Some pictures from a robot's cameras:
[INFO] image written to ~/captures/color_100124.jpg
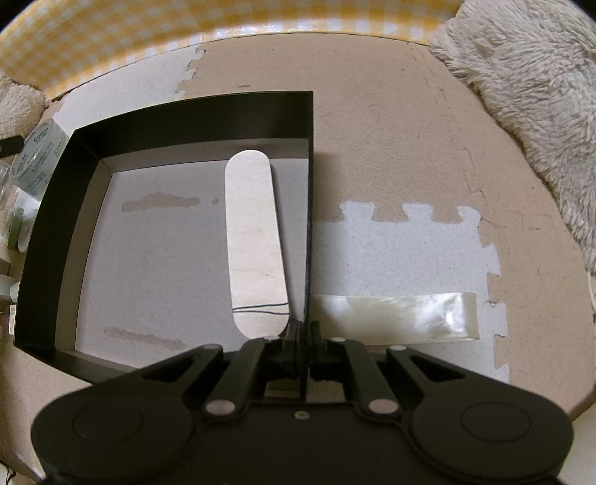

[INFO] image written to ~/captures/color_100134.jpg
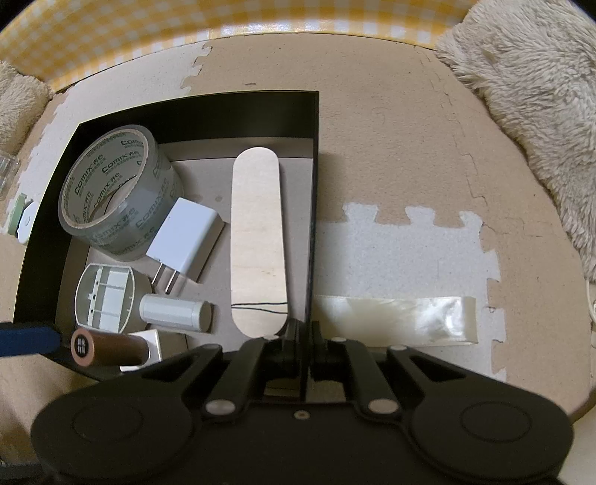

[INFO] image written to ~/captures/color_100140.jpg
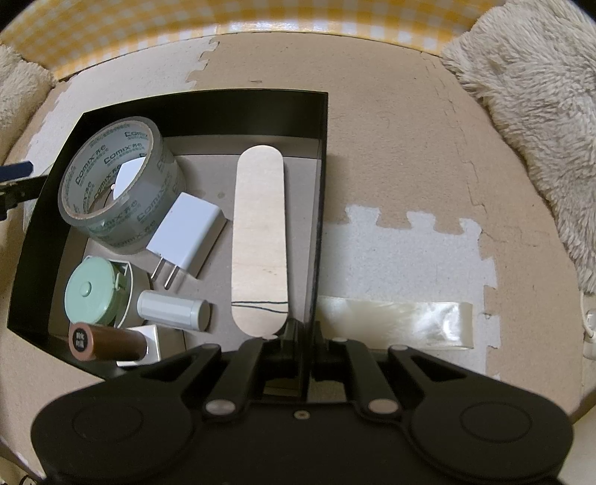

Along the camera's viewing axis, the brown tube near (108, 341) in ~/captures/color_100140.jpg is 3.6 inches out.
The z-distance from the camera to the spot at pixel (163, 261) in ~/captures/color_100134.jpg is 6.2 inches.
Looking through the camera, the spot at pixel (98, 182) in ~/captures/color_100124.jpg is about 7.6 inches away.
